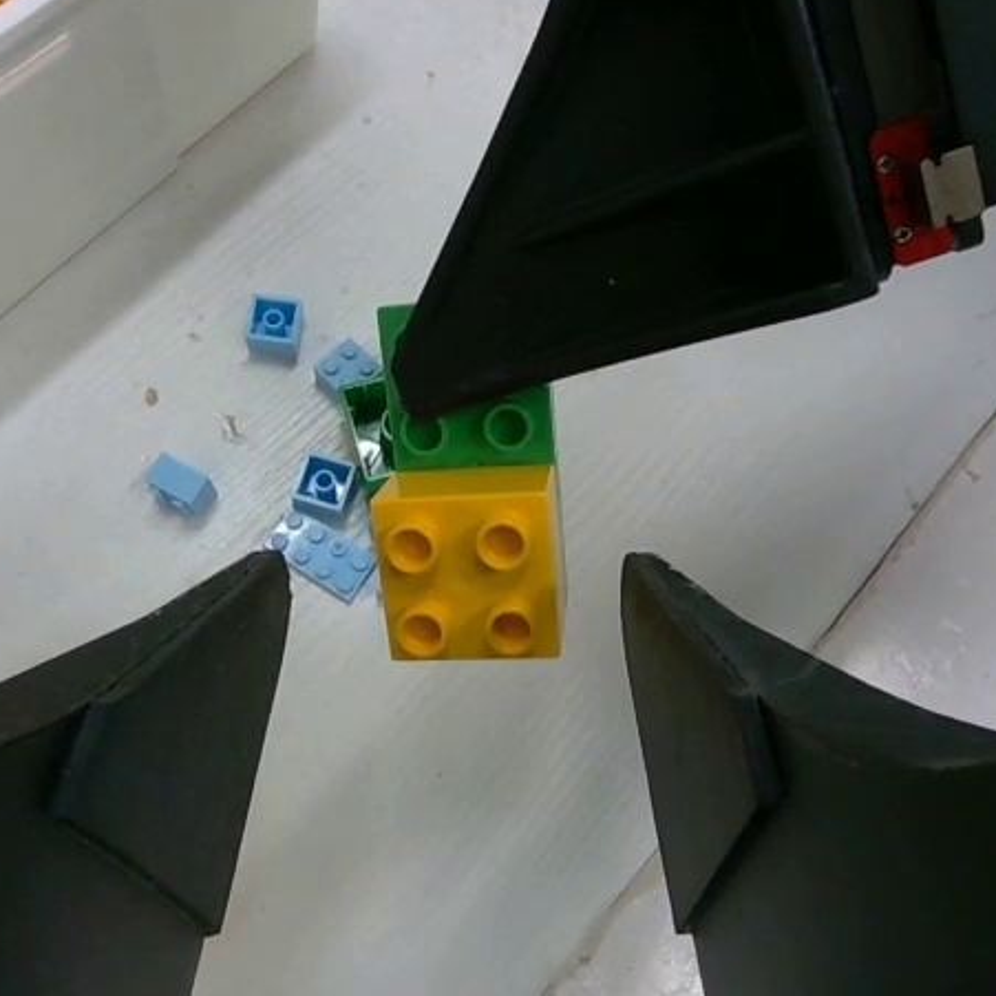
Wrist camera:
how wide the yellow brick located at (467,537) is, in mm? Number only. 31
How far apart, point to point, are the yellow brick located at (467,537) and the green brick located at (506,431), in mm? Number only. 24
Checking: how far is the green brick located at (506,431) from my camera right now, in mm? Number only. 163
